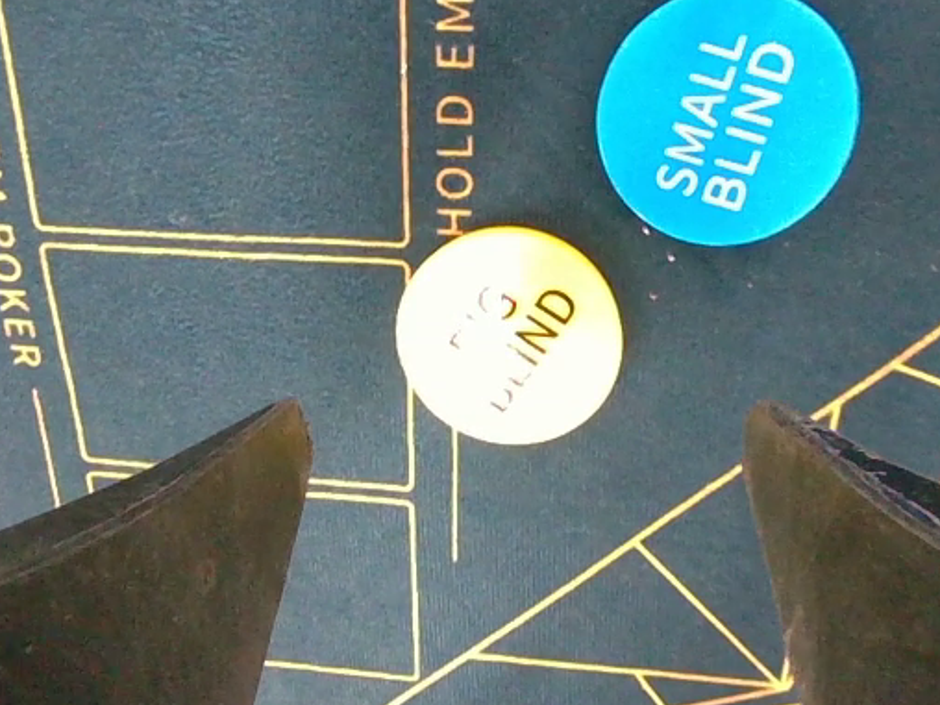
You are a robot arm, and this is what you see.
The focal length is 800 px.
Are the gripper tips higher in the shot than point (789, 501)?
Yes
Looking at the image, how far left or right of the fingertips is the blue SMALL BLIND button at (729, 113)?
Right 0.040 meters
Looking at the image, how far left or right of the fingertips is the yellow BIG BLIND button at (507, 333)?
Left 0.004 meters
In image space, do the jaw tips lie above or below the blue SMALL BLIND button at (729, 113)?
Below
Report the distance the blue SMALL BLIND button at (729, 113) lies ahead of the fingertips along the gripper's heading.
0.049 meters
